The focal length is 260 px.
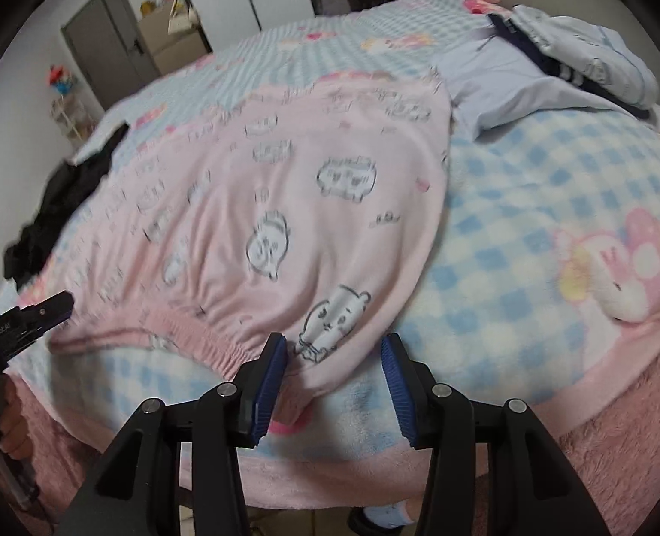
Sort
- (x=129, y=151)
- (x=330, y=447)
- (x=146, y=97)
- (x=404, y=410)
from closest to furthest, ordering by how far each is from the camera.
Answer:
(x=404, y=410) < (x=330, y=447) < (x=129, y=151) < (x=146, y=97)

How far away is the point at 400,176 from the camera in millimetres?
152

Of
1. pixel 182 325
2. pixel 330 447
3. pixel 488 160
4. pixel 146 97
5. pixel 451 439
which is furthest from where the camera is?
pixel 146 97

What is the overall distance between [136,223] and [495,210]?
1.038 feet

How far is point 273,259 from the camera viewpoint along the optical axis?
148 mm

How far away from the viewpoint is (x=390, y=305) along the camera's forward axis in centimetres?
12.4

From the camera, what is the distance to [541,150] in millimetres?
134

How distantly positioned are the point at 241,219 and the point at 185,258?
0.050m

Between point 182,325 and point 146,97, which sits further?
point 146,97

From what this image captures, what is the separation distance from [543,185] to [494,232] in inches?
2.54

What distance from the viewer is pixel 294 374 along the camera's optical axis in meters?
0.114

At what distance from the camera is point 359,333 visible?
0.119 m

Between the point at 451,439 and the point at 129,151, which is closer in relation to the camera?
the point at 451,439

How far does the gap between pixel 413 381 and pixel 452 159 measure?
15.9 cm

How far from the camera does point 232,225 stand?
171 mm

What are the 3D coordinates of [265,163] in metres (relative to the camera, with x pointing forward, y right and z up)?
(0.202, -0.053, 0.086)

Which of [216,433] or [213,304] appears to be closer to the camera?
[216,433]

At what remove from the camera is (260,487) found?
10.5 cm

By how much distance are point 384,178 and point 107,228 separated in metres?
0.317

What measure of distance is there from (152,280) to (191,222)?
0.181 feet

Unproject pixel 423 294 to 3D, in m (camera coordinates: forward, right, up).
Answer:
(0.128, 0.048, -0.013)

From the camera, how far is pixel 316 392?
0.111m

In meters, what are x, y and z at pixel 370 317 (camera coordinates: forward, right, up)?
(0.122, 0.019, -0.024)
